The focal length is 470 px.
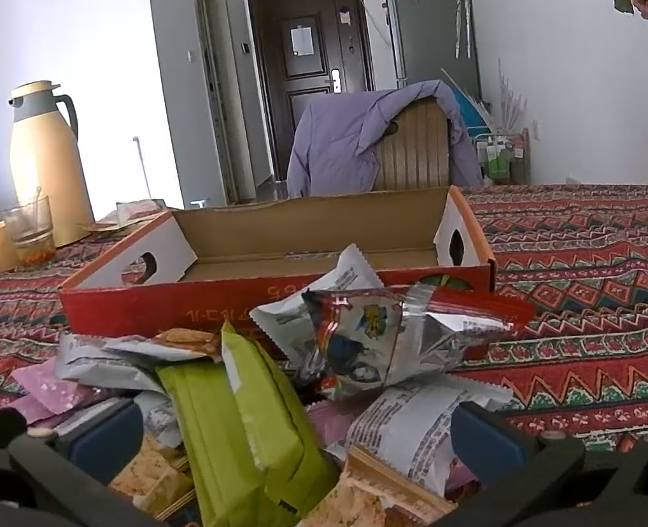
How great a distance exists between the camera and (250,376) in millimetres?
247

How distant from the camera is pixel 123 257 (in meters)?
0.434

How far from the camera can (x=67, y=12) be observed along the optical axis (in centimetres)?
253.9

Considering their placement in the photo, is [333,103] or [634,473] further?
[333,103]

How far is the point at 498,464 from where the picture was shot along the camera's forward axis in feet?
0.309

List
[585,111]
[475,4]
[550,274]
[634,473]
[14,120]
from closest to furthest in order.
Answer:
1. [634,473]
2. [550,274]
3. [14,120]
4. [585,111]
5. [475,4]

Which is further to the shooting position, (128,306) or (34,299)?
(34,299)

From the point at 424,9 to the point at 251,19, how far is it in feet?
7.927

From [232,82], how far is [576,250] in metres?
4.138

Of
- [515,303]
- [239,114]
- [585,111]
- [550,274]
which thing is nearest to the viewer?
[515,303]

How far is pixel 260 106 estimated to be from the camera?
4722mm

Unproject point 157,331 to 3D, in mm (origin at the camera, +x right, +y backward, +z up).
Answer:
(-124, -336, -50)

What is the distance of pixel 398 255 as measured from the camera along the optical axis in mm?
510

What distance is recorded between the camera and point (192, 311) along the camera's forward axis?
0.324 m

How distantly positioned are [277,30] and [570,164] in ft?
12.857

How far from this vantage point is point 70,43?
2.622 meters

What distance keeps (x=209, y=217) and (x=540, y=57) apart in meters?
1.671

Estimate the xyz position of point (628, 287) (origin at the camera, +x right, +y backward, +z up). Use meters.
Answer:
(0.283, -0.373, -0.018)

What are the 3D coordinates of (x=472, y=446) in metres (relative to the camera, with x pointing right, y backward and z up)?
(0.038, -0.109, -0.045)

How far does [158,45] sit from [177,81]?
32.1 cm

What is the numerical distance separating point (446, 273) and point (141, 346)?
0.195 m

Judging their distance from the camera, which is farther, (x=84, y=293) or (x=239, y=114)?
(x=239, y=114)

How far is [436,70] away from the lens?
2.954 m
